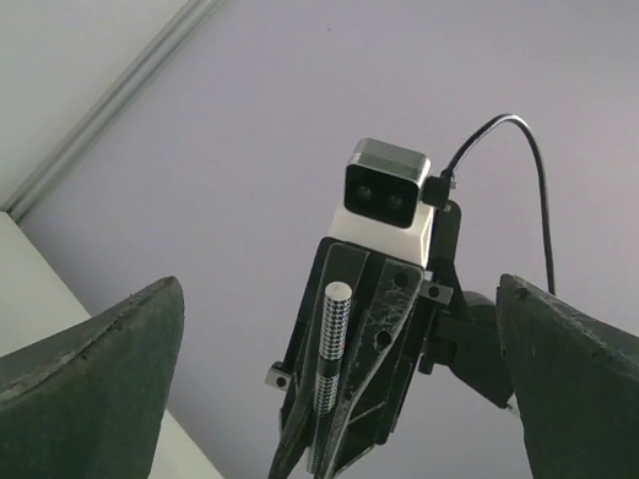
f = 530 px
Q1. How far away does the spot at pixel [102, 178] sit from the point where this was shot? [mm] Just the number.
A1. 871

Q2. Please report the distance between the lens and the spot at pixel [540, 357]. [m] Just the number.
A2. 0.115

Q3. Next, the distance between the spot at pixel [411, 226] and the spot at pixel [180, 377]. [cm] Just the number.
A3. 61.6

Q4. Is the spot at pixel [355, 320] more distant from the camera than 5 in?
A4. Yep.

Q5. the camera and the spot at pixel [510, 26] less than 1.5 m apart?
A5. Yep.

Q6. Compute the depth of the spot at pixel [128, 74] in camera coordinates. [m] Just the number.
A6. 0.855

